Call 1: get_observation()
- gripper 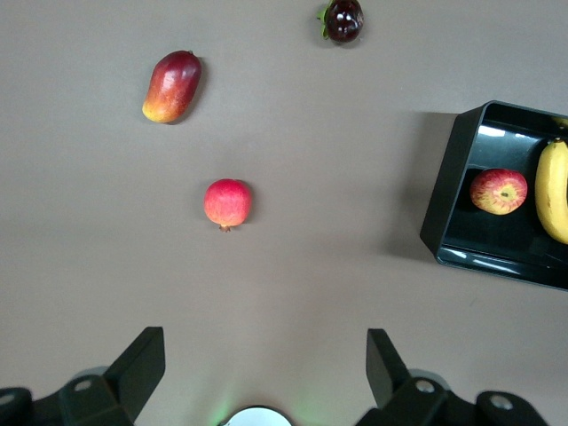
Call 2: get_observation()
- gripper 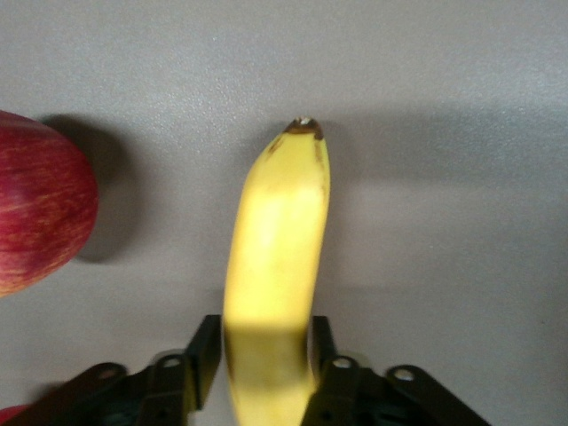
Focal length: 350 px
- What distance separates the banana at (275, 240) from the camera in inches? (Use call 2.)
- approximately 4.8 in
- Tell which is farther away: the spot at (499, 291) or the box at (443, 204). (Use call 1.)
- the spot at (499, 291)
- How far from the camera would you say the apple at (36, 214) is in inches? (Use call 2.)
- approximately 4.6 in
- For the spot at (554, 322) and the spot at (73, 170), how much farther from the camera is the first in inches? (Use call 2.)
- approximately 1.3 in
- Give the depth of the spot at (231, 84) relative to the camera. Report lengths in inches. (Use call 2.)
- approximately 6.0 in
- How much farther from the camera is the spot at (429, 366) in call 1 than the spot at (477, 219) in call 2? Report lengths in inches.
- 20.1 in
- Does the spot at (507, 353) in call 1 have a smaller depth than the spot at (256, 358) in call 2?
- no
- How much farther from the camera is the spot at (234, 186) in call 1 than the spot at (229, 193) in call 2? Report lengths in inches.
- 15.2 in
